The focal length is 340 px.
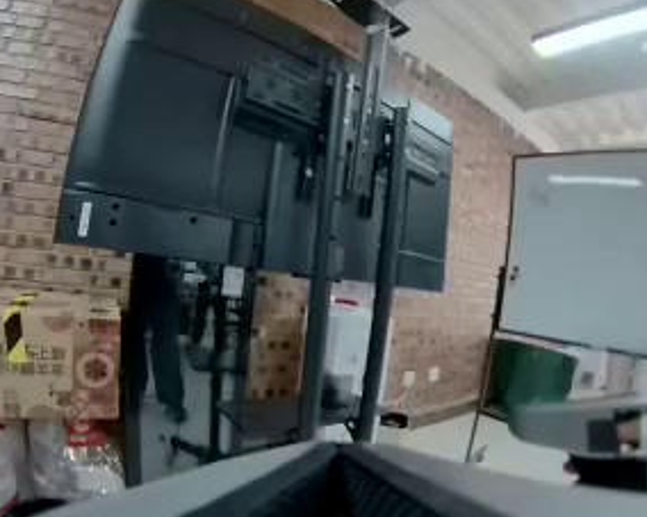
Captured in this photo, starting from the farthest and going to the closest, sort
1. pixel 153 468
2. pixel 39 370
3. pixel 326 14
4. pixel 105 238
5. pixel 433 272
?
1. pixel 326 14
2. pixel 433 272
3. pixel 153 468
4. pixel 39 370
5. pixel 105 238

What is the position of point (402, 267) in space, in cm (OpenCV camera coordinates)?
(23.8, 2.7, 102.7)

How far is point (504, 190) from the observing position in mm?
2605

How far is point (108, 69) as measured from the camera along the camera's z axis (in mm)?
564

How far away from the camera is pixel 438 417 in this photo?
2223mm

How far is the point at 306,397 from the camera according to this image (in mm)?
713

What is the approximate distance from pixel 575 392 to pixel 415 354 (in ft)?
4.085

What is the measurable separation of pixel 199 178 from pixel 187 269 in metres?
0.358

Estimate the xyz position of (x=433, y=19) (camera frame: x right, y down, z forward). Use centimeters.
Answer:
(76.9, -168.0, 210.1)

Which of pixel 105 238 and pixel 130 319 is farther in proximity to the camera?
pixel 130 319

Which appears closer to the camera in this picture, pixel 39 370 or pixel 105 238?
pixel 105 238

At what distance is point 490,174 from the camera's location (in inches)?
98.13

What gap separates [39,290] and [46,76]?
78.8cm

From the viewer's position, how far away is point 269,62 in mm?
689

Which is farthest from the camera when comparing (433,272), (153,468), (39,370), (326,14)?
(326,14)

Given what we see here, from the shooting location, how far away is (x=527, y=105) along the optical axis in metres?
2.714

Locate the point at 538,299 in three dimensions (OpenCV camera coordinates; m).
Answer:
(0.974, 0.176, 1.408)

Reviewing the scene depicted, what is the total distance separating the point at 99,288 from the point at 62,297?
0.154 meters

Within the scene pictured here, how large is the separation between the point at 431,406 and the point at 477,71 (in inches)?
100.01

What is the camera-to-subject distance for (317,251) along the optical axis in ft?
2.393

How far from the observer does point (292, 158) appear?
0.784 m

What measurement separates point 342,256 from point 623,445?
751 millimetres

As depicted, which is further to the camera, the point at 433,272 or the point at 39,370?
the point at 433,272
